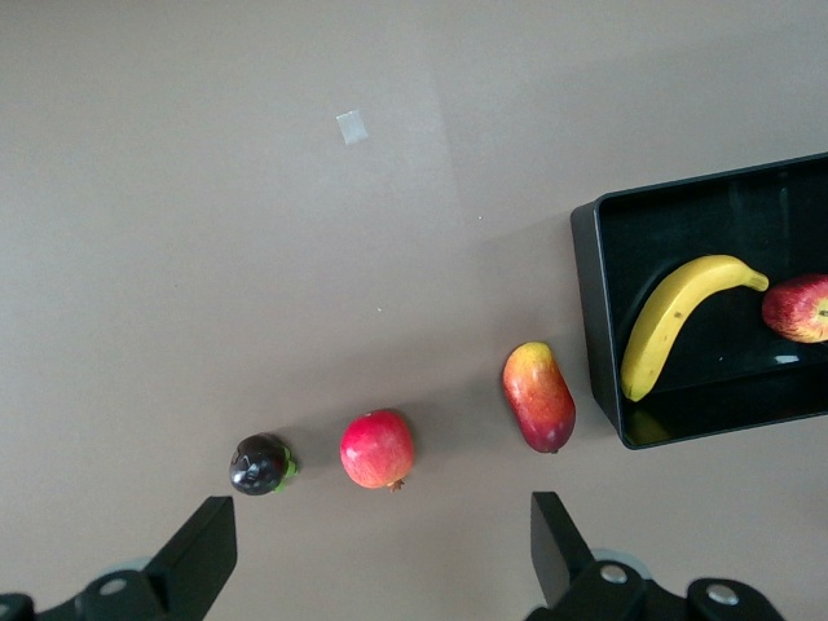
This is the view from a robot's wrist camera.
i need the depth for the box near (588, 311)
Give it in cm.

52.4 cm.

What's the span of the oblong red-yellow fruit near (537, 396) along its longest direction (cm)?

11.2 cm.

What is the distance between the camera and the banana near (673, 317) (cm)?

51.2 cm.

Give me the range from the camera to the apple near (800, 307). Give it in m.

0.496 m.

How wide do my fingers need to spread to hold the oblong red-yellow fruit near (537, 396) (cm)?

6.3 cm.

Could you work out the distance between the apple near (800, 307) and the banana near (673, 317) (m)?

0.121 m.

